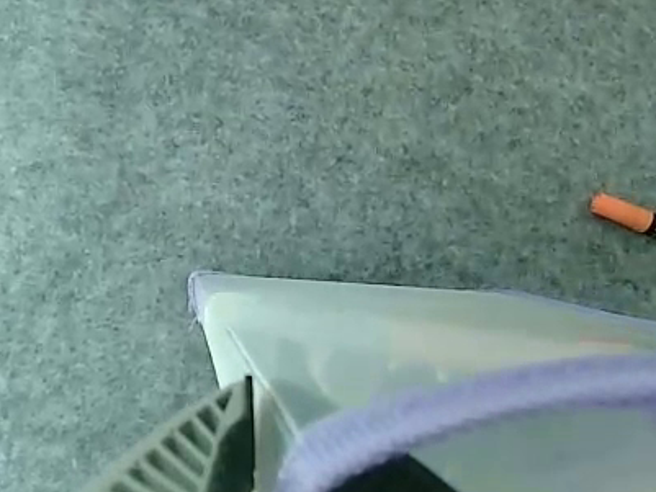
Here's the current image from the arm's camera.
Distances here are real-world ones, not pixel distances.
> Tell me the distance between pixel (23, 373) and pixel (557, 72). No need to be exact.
0.26 meters
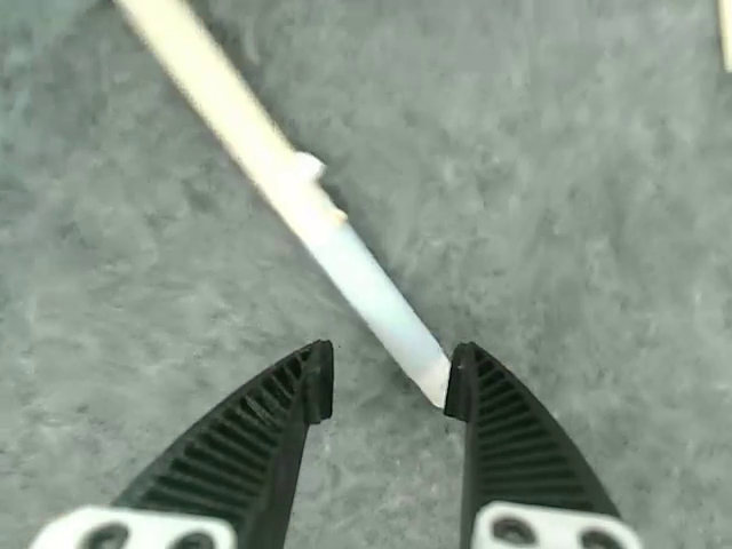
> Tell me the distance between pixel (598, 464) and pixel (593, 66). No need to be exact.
0.12 meters
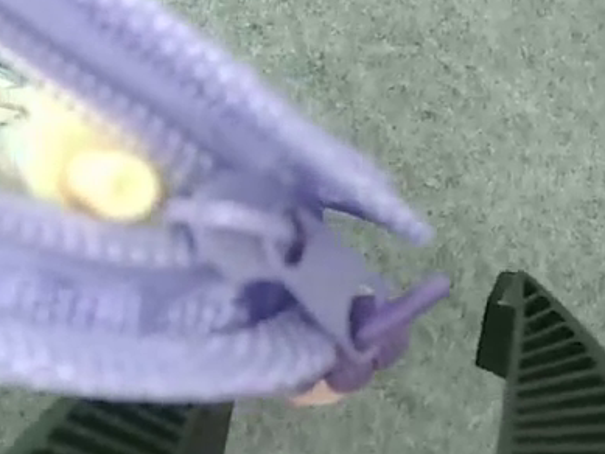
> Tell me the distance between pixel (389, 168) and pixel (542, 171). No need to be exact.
0.07 meters
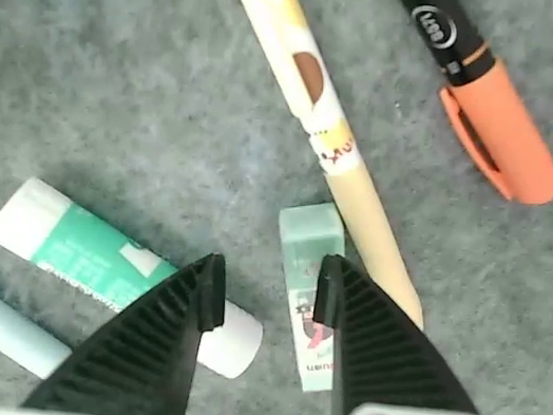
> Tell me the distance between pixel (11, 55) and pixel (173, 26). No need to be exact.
0.04 meters
